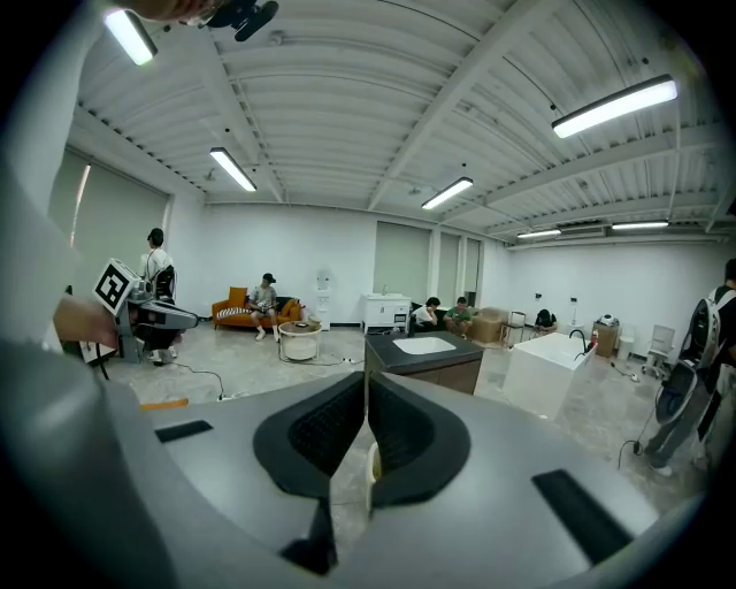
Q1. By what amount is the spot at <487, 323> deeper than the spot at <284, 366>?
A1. 3.7 ft

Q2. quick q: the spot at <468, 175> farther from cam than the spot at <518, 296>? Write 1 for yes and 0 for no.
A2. 0

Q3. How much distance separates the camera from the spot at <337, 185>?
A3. 9.8 ft

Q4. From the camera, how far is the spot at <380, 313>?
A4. 11.7 ft

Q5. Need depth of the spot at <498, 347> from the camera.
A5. 9.3 ft

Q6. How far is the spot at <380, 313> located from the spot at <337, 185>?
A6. 8.8 ft

